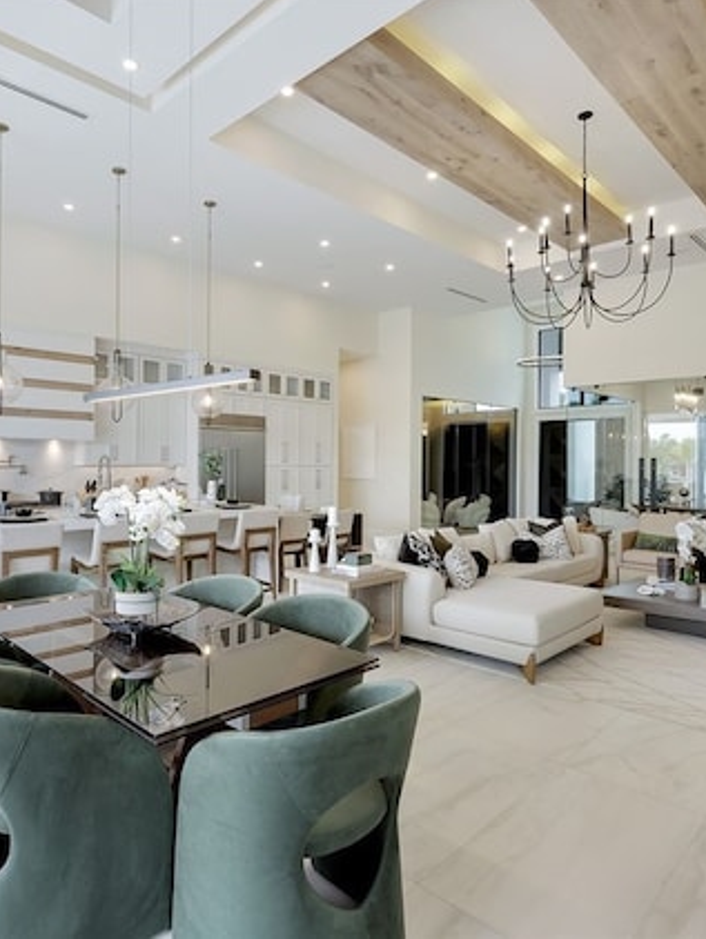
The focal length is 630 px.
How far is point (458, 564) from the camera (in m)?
4.86
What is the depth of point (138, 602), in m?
2.41
